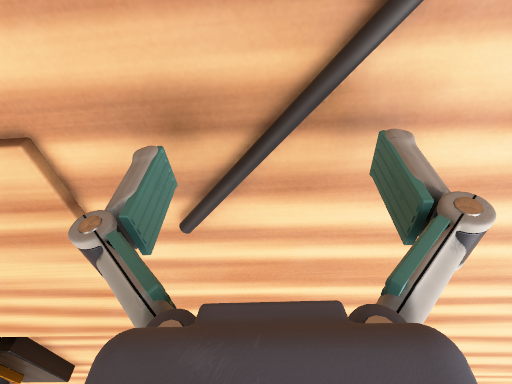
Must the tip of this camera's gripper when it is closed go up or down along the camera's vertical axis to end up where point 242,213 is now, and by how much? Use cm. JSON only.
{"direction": "down", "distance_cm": 3.0}

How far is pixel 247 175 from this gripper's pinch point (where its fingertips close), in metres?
0.026

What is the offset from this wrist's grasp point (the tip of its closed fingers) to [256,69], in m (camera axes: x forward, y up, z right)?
(-0.008, 0.039, -0.006)

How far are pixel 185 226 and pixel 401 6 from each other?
0.519 feet

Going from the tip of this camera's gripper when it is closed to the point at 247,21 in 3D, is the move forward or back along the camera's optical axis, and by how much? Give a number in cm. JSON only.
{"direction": "back", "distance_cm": 2.1}

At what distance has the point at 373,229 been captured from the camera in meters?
0.201

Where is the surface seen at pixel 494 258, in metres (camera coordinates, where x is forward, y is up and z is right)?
(0.223, -0.052, 0.187)

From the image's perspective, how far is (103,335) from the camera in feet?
1.136

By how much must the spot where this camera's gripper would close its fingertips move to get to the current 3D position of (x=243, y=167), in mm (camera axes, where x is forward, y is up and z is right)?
(18, -2, -13)

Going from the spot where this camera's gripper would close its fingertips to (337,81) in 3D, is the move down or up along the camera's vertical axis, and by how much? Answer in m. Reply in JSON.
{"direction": "up", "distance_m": 0.031}

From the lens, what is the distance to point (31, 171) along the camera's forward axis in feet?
0.514

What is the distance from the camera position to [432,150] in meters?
0.155

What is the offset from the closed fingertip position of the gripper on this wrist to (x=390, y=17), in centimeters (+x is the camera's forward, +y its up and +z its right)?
(-3.1, 4.8, 4.3)

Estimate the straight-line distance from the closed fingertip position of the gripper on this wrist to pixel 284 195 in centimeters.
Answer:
4.9

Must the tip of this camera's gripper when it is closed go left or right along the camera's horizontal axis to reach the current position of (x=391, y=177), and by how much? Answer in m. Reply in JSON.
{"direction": "right", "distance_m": 0.047}

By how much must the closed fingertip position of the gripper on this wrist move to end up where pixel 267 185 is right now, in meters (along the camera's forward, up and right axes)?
(0.039, -0.012, 0.001)

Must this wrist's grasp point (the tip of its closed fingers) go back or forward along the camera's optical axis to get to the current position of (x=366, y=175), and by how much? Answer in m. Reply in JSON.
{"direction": "forward", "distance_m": 0.032}

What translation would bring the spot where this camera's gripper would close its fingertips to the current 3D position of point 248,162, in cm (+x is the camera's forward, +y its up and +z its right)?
(1.5, 0.0, -1.0)
